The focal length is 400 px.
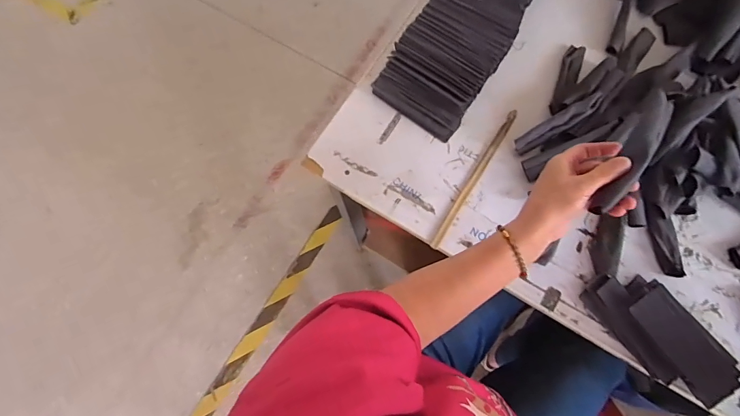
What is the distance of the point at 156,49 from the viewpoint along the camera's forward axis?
167.4 centimetres

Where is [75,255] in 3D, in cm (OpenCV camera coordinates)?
(-102.8, 16.9, 147.4)

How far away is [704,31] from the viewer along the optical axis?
0.618 metres

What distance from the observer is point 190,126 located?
5.105 feet

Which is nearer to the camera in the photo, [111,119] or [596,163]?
[596,163]

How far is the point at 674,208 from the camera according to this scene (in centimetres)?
56.8

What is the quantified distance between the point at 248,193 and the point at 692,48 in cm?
131.7

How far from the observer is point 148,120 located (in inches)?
61.15

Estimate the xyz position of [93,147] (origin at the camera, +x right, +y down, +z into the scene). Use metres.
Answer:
(-1.016, -0.223, 1.548)

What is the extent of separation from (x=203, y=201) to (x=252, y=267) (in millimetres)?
306

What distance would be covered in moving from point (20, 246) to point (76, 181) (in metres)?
0.281

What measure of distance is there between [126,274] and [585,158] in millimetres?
1514

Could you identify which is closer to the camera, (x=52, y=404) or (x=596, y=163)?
(x=596, y=163)

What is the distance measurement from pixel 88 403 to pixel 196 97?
1106 mm

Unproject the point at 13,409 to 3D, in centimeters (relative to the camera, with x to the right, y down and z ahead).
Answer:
(-112.3, 63.9, 133.7)

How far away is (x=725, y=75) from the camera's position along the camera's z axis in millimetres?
620

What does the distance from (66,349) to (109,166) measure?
2.094 ft

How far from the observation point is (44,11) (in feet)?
5.913

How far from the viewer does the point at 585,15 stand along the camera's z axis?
0.702m

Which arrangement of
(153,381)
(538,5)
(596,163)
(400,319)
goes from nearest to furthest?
(400,319) → (596,163) → (538,5) → (153,381)

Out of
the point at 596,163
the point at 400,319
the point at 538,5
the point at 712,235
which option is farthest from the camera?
the point at 538,5

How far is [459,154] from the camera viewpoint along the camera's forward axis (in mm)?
640

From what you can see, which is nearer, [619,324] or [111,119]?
[619,324]
